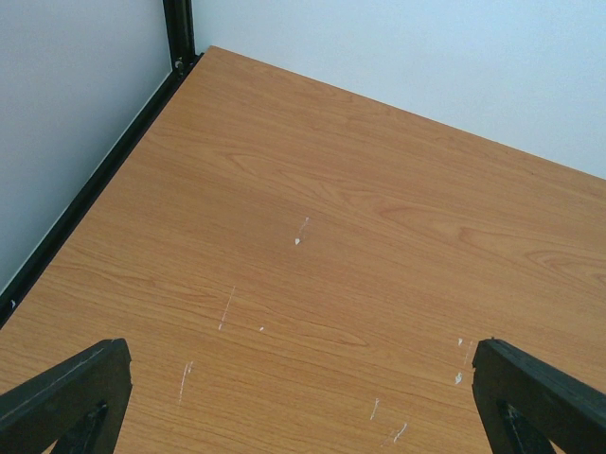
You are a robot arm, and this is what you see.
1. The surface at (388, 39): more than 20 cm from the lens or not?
yes
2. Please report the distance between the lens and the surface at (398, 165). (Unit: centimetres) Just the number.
50.9
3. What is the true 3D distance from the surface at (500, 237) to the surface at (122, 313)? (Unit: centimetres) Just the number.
45.0
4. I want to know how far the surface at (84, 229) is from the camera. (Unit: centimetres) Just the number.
38.1
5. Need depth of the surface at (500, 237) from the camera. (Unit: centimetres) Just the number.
47.5
